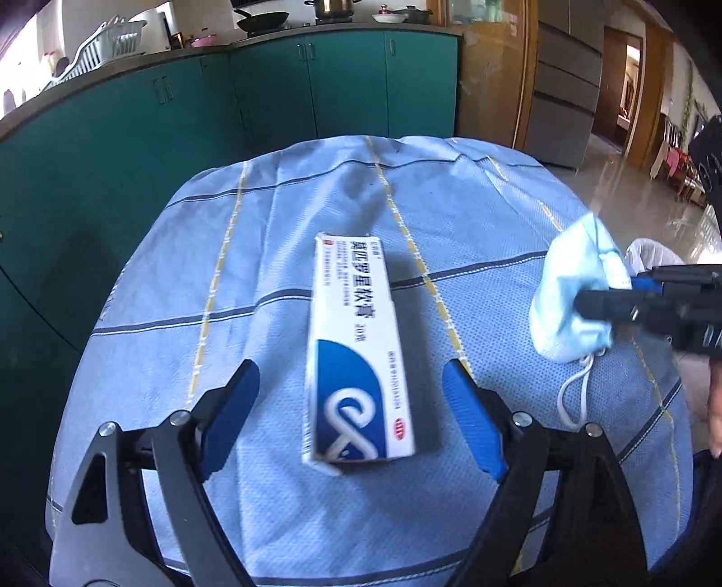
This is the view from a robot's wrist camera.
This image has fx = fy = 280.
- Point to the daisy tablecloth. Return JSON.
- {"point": null}
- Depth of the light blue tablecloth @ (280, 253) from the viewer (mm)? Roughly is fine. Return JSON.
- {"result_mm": 201}
